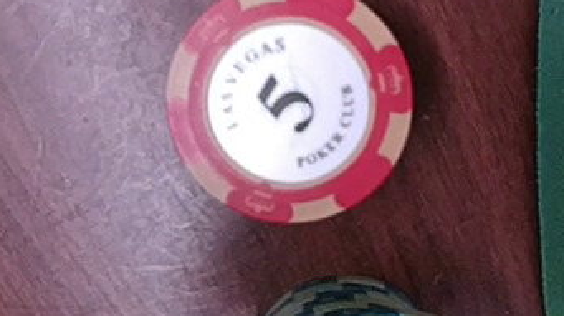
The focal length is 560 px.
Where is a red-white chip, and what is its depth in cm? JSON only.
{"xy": [290, 90], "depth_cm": 8.8}
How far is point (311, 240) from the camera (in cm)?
11.6
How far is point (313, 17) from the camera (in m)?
0.086
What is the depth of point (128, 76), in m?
0.108
